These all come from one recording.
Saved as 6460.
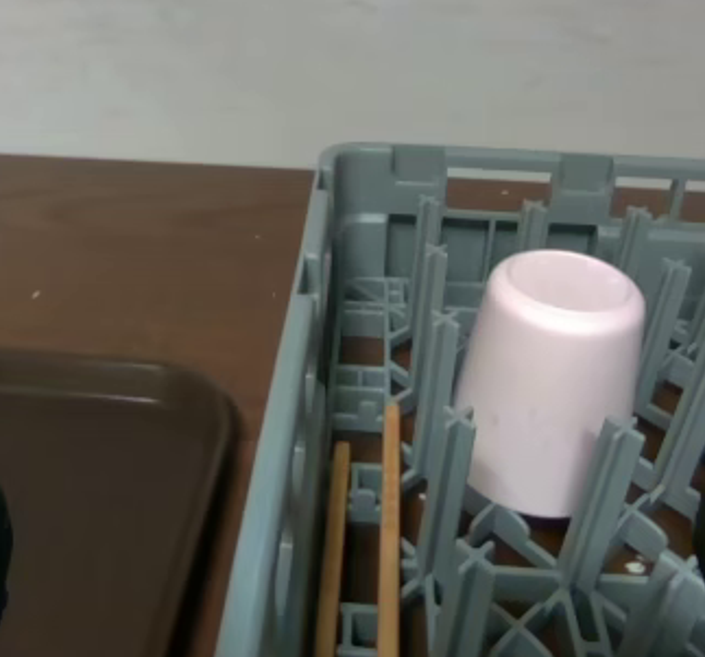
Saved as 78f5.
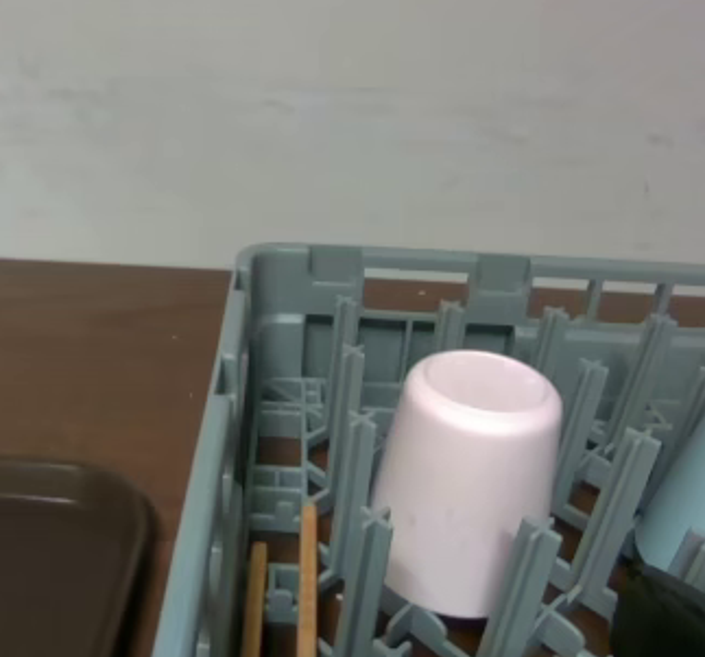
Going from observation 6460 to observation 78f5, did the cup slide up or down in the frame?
down
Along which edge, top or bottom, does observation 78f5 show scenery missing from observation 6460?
top
